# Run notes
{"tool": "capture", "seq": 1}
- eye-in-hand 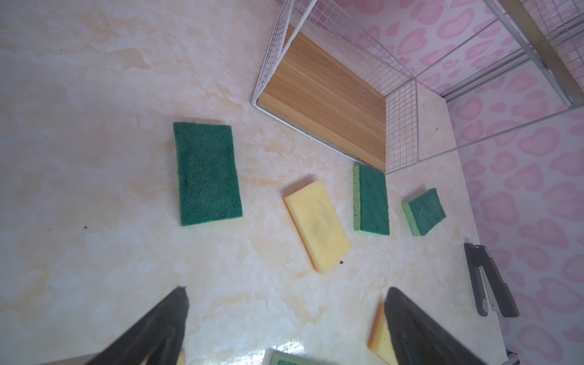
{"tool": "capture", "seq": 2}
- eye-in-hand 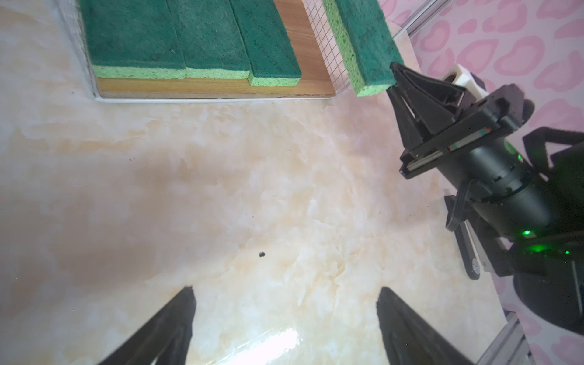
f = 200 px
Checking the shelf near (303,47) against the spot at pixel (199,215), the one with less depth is the spot at pixel (199,215).
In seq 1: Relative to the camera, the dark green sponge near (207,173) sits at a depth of 9.6 inches.
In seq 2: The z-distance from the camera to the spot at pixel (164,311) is 3.0 inches.
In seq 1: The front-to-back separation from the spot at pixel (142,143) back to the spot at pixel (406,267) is 6.6 inches.
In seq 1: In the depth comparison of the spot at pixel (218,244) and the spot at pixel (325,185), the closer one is the spot at pixel (218,244).
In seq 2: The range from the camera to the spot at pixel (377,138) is 14.5 inches.
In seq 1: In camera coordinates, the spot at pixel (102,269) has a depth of 7.8 inches.
